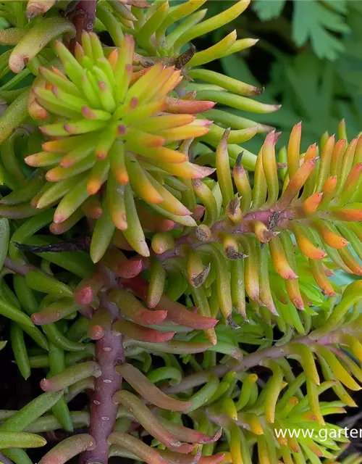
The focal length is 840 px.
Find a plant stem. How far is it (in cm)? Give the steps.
Location: (104, 391)
Endpoints: (97, 463), (104, 293)
Size in the image = sqrt((104 - 97)^2 + (463 - 293)^2) = 170 px
True size: about 3.2 cm
Depth = focal length * true size / size in the image = 840 * 3.2 / 170 = 15.8 cm
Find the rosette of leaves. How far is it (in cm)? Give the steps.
Location: (114, 139)
Endpoints: (95, 35), (134, 248)
Size in the image = sqrt((134 - 95)^2 + (248 - 35)^2) = 217 px
True size: about 3.4 cm
Depth = focal length * true size / size in the image = 840 * 3.4 / 217 = 13.2 cm
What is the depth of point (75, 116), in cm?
13.3
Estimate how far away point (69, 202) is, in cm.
13.5
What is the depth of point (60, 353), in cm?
16.0
